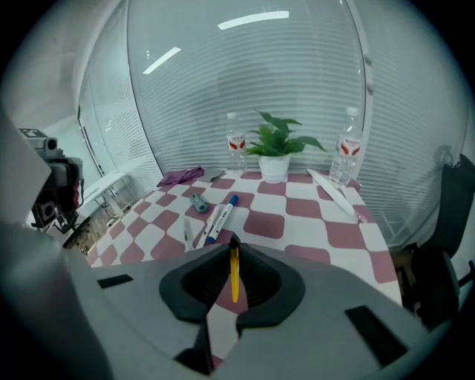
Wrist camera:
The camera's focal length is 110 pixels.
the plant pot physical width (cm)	8.2
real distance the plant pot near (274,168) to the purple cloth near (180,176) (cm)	40.2
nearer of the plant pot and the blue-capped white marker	blue-capped white marker
